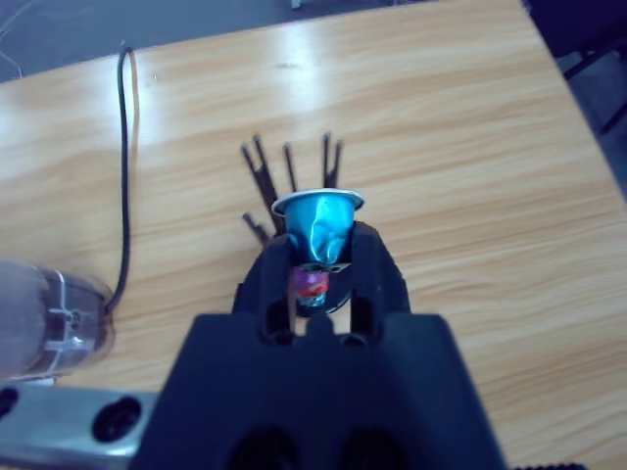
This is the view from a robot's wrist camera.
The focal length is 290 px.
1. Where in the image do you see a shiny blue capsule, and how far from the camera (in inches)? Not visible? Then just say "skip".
318,224, 4.3 in
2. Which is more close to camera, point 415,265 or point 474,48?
point 415,265
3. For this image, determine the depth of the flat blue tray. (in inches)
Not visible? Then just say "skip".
skip
